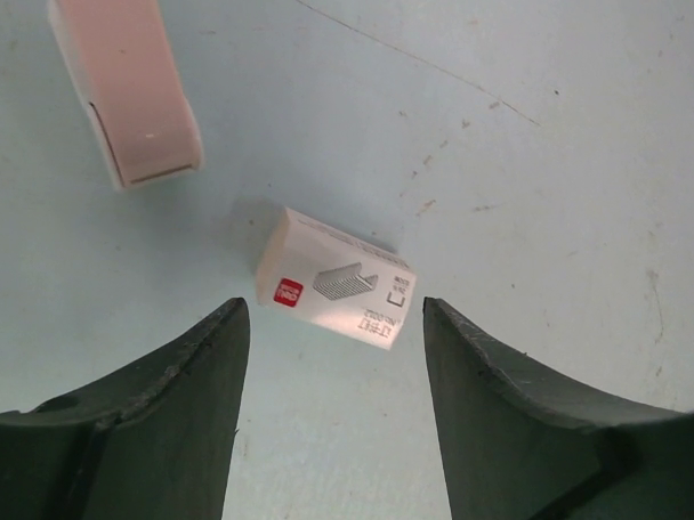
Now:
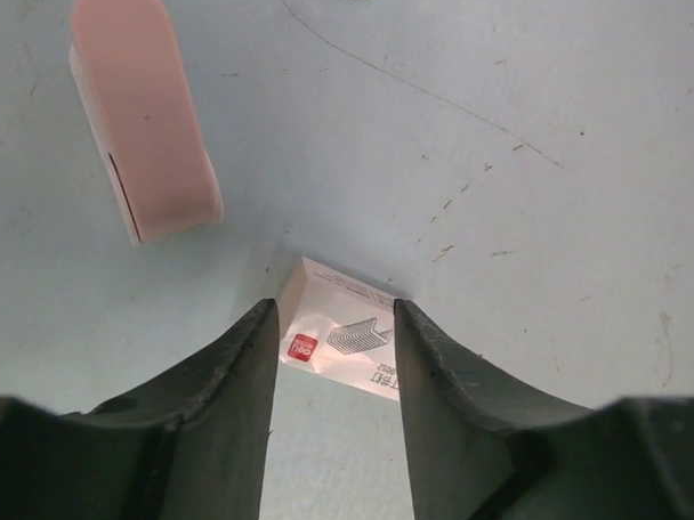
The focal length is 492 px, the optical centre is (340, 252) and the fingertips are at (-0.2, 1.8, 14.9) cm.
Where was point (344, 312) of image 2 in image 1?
[328, 258]
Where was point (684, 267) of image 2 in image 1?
[667, 225]
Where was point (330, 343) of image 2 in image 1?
[316, 289]
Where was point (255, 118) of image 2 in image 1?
[233, 73]
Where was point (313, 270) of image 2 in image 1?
[296, 218]
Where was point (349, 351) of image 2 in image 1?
[336, 297]
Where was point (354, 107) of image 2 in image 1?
[330, 65]
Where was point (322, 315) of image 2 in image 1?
[306, 261]
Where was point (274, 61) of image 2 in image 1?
[250, 19]
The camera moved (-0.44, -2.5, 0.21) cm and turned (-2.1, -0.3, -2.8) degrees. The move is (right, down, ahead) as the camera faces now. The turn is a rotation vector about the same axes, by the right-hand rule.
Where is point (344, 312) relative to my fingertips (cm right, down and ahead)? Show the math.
In image 1: (328, 258)
Lens distortion: small
Corrected for the turn = (328, 258) rotated by (2.1, 0.3, 2.8) degrees = (331, 239)
Shift in y = 239 − 312 = -73 px
Pixels from centre = 239 − 252 = -13 px
Depth = (focal length × move down − pixels from centre × move ahead) / shift = (492 × (-2.5) − (-13) × 0.21) / (-73) = (-1230 − (-2.73)) / (-73) = -1227.27 / (-73) = 16.8 cm
Right of the camera = (x − centre x) × depth / focal length = (344 − 340) × 16.8 / 492 = 0.1 cm
Down from the camera = (y − centre y) × depth / focal length = (312 − 252) × 16.8 / 492 = 2.0 cm
From the fingertips = (right, down, depth) − fingertips = (0.1, 2.0, 16.8) − (-0.2, 1.8, 14.9) = (0.3, 0.2, 1.9) cm
Between the fingers? maybe
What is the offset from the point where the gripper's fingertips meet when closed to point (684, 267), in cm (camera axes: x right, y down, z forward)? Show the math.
In image 1: (667, 225)
Lens distortion: small
Corrected for the turn = (667, 225) rotated by (2.1, 0.3, 2.8) degrees = (673, 223)
Shift in y = 223 − 267 = -44 px
Pixels from centre = 223 − 252 = -29 px
Depth = (focal length × move down − pixels from centre × move ahead) / shift = (492 × (-2.5) − (-29) × 0.21) / (-44) = (-1230 − (-6.09)) / (-44) = -1223.91 / (-44) = 27.8 cm
Right of the camera ≈ 19.7 cm
Down from the camera ≈ 0.8 cm
From the fingertips = (right, down, depth) − fingertips = (19.7, 0.8, 27.8) − (-0.2, 1.8, 14.9) = (19.9, -1.0, 12.9) cm
Between the fingers? no
